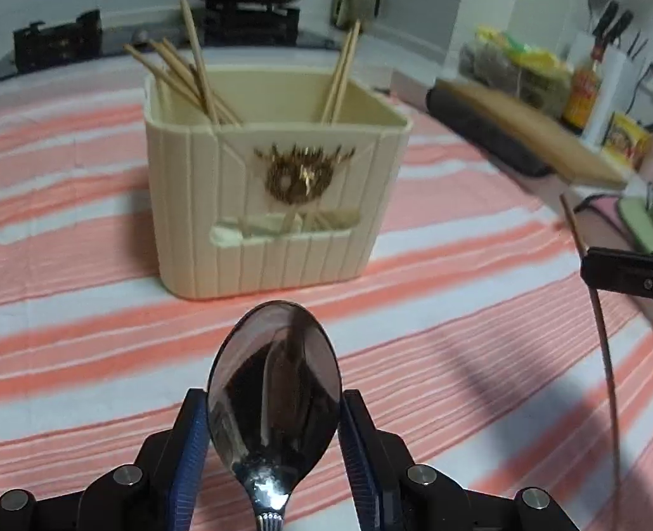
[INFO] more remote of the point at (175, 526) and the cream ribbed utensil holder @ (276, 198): The cream ribbed utensil holder @ (276, 198)
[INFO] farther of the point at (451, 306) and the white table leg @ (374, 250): White table leg not found
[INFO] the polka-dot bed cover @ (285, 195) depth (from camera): Polka-dot bed cover not visible
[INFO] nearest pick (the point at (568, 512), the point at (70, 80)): The point at (568, 512)
